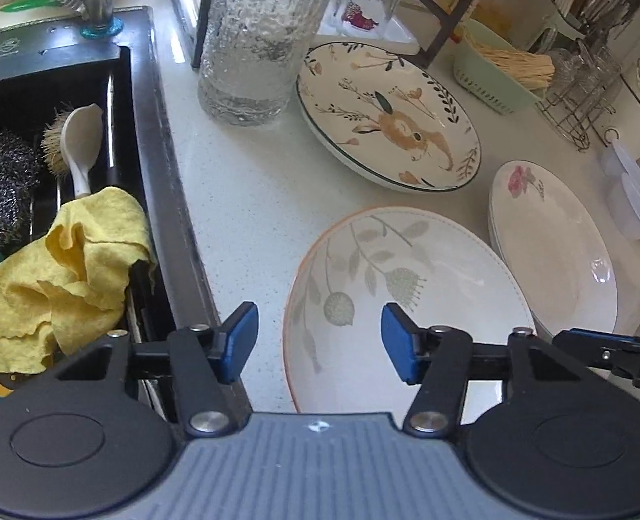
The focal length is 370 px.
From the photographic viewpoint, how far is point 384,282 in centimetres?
24.2

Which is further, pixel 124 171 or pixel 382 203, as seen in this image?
pixel 382 203

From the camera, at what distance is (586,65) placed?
421 mm

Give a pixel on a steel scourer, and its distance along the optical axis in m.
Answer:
(7, 183), 0.221 m

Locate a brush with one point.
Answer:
(79,145)

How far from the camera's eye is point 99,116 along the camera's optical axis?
265 millimetres

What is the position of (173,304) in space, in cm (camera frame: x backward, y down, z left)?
(-19.5, 2.5, 8.0)

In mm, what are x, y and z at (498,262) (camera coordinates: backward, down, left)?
(-247, 4, -128)

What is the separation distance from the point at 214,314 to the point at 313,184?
0.119 metres

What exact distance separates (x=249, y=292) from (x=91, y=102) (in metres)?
0.226

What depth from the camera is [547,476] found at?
43 mm

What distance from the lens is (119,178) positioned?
0.742 ft

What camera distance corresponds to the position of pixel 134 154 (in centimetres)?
23.7

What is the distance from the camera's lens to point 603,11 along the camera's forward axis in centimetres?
51.2

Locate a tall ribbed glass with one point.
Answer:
(267,18)

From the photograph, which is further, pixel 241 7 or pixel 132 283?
pixel 132 283

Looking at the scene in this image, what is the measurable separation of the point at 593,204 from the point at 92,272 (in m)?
0.587

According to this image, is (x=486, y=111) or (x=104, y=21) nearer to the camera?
(x=104, y=21)

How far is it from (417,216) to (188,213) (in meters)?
0.148

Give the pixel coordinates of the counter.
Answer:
(241, 190)

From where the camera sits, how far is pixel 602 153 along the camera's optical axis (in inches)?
22.05

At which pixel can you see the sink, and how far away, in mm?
(141,76), 254 mm

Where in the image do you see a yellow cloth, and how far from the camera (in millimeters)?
(53,280), 198 millimeters
